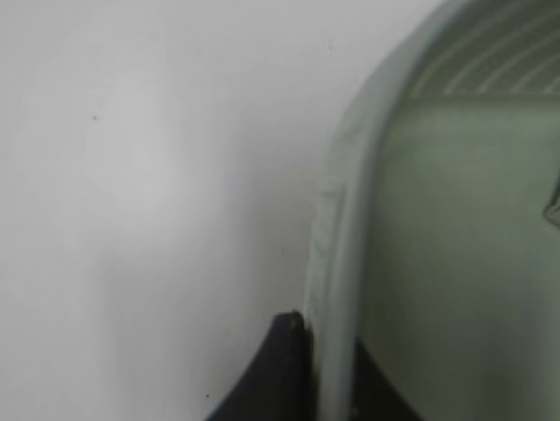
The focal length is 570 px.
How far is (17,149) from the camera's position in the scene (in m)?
0.206

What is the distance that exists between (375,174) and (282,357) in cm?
11.2

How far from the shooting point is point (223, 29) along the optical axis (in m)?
0.215

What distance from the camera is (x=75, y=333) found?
0.214 m

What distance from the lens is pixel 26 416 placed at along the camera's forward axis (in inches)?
8.38

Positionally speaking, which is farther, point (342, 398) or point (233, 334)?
point (233, 334)

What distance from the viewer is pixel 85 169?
210 millimetres

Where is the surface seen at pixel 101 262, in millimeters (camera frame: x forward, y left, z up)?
(213, 66, -19)

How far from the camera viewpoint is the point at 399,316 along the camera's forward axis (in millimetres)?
198

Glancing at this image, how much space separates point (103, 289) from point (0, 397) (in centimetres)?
5.2

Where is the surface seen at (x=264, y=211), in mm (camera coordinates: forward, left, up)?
(223, 6, 0)

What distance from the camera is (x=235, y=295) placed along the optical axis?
0.223 metres

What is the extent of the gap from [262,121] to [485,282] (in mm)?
101

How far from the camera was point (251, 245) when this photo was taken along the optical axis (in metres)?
0.223

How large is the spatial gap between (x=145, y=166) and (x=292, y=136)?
57 mm

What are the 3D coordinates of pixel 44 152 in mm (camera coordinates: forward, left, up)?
(207, 84, 21)

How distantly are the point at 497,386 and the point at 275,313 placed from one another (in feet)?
0.281

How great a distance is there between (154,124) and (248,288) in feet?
0.236

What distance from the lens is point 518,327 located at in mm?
203

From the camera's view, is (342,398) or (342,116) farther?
(342,116)
